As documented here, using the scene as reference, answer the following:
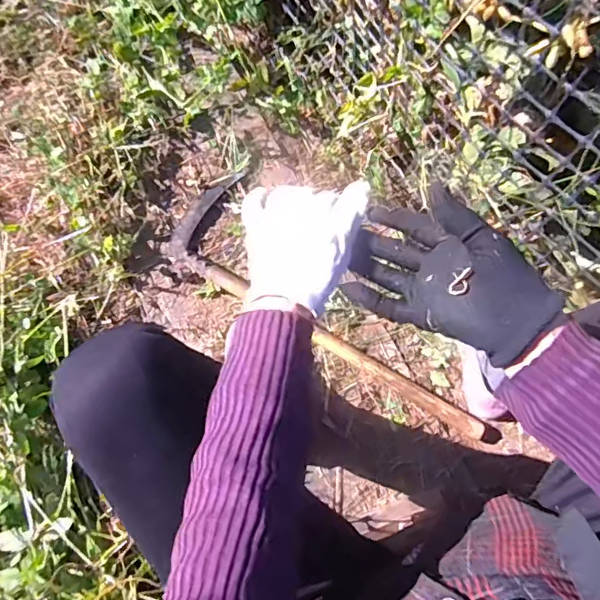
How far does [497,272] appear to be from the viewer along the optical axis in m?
0.350

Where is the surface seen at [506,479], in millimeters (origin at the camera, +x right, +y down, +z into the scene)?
(305, 264, 753)

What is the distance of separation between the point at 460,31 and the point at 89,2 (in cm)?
67.5

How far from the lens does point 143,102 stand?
2.914 ft

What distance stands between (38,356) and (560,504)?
0.683m

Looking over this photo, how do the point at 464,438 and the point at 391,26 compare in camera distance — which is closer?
the point at 391,26

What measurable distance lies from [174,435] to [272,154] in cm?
67.6

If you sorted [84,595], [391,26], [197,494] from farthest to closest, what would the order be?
1. [391,26]
2. [84,595]
3. [197,494]

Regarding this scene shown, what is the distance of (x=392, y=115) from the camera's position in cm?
80.4

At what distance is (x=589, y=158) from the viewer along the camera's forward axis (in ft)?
1.658

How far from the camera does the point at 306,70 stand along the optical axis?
3.139ft

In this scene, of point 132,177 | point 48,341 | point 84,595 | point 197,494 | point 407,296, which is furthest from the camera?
point 132,177

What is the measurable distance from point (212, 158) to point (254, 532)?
29.06 inches

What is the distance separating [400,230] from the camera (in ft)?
1.362

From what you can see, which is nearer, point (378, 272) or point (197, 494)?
point (197, 494)

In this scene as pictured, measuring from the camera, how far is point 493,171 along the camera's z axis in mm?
632

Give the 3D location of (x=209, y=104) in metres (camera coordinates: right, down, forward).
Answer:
(-0.166, -0.360, 0.945)

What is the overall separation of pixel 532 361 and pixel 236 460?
0.208m

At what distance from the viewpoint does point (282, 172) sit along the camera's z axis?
3.032 ft

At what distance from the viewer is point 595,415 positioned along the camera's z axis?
0.333 meters

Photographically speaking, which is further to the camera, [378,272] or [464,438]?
[464,438]

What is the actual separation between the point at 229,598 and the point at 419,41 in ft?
1.944

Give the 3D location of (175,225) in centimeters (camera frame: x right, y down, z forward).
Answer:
(-20.9, -12.6, 87.2)
